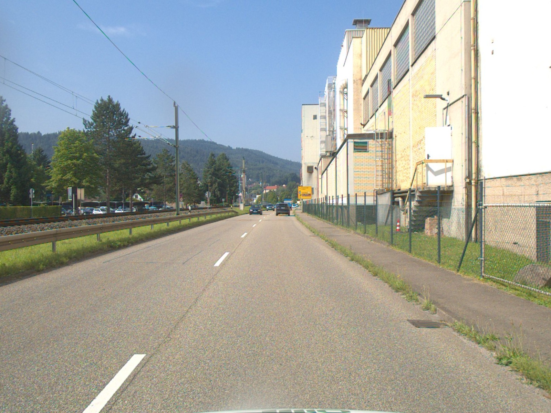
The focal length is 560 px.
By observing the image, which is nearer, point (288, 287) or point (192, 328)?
point (192, 328)

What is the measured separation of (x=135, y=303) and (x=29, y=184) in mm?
66307

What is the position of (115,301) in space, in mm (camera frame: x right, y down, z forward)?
(-2555, 1447, 8880)

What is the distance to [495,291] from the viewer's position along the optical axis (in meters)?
9.60

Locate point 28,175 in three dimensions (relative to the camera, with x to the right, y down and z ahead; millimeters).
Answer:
(-30354, -3708, 68324)

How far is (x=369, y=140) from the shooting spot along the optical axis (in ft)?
106

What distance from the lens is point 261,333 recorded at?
6.75m

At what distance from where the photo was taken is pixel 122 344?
6102mm

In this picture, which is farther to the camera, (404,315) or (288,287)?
(288,287)

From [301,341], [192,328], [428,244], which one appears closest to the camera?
[301,341]

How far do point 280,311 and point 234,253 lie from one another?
962 cm

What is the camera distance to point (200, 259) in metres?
15.5

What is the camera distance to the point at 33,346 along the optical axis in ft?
20.0

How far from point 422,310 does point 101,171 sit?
74.7 m

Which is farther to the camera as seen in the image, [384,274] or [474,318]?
[384,274]

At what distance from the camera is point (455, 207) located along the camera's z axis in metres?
19.4

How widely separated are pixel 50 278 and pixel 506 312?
880cm

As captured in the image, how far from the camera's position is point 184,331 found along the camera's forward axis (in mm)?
6780

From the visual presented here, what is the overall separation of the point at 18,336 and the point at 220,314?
2.64 metres

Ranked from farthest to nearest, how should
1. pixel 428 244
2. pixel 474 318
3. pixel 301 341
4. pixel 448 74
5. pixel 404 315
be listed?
pixel 448 74 > pixel 428 244 > pixel 404 315 > pixel 474 318 > pixel 301 341

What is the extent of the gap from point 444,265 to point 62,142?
73.1m

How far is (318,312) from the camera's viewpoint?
27.0ft

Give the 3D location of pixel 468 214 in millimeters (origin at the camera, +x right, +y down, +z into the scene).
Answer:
(6300, 258, 18175)
